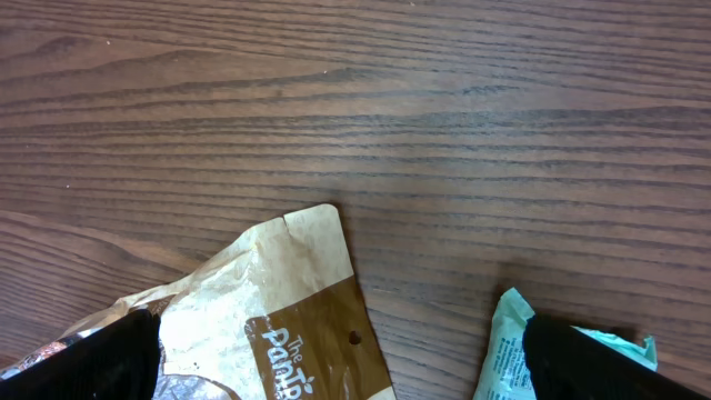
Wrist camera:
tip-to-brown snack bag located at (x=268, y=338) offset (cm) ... left: 4.2, down: 6.8, forward: 6.3
